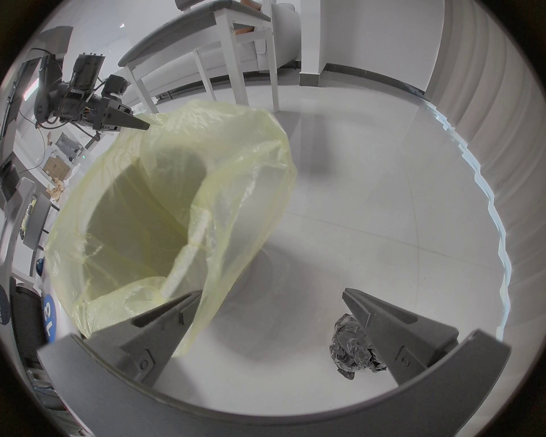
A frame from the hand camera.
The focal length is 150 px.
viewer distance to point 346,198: 36.7 cm
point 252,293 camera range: 28.7 cm
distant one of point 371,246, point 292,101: point 292,101
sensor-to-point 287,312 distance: 26.3 cm
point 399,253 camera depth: 28.4 cm
